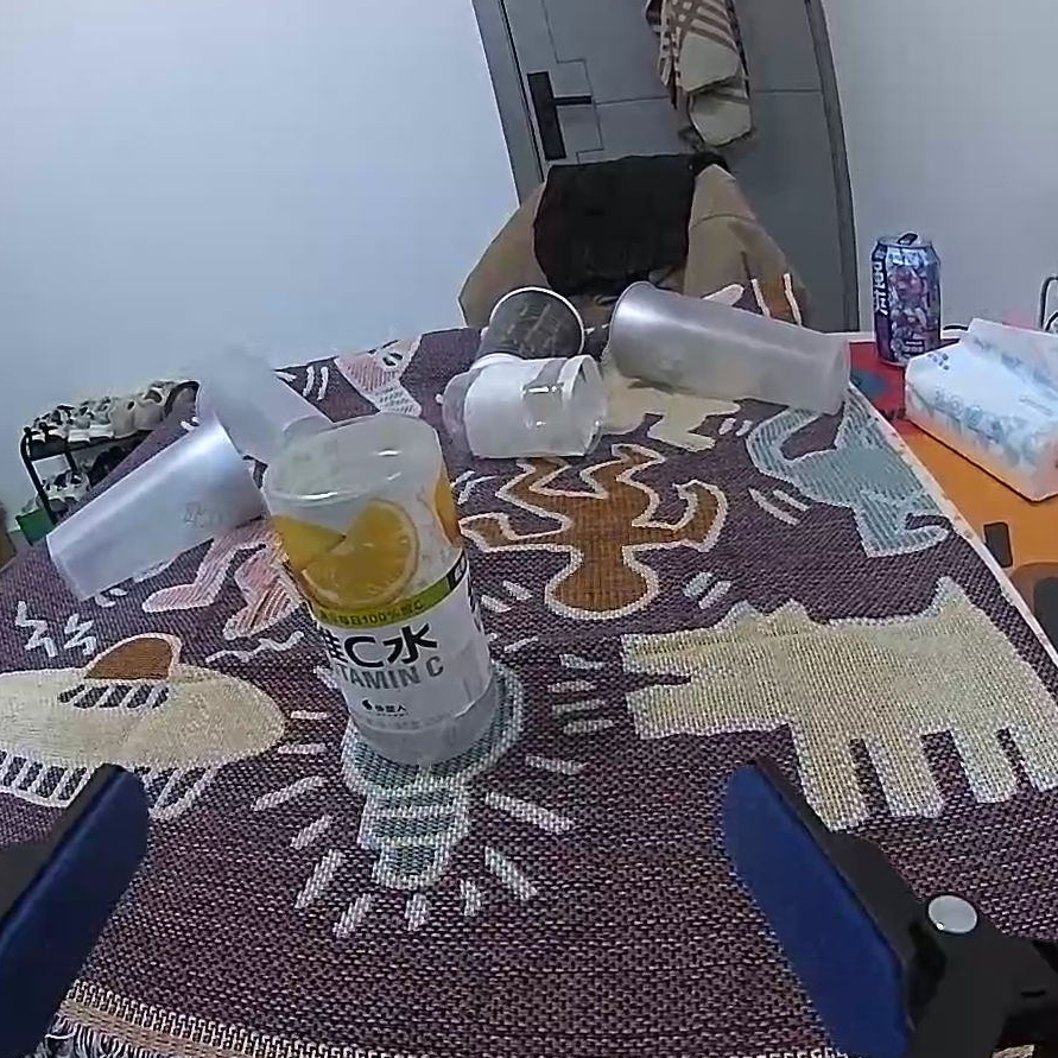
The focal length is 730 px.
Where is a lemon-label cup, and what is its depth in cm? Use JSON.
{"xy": [362, 510], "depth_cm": 22.9}
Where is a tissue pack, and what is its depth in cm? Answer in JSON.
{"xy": [996, 397], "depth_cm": 35.6}
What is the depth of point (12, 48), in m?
1.574
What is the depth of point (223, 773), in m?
0.317
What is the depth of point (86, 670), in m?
0.415
